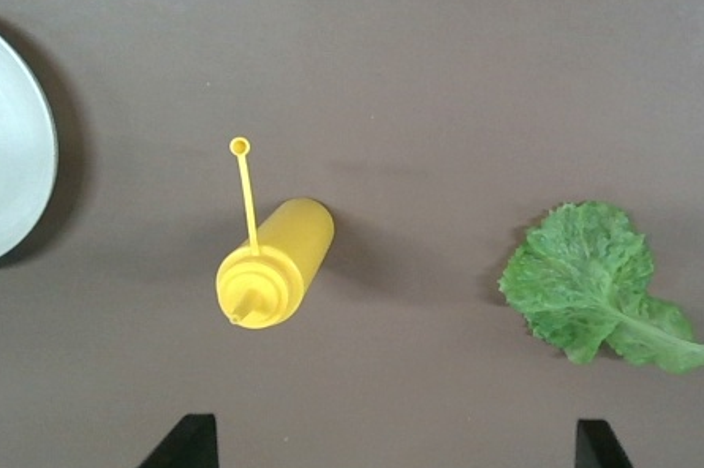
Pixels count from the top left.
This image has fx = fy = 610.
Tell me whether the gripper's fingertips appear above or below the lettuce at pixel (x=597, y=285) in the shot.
below
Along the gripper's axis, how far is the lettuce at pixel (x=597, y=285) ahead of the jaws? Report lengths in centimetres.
28.7 centimetres
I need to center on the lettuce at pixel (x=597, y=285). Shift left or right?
right
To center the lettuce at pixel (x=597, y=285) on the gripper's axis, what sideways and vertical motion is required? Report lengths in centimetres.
12.8 centimetres right, 3.0 centimetres down
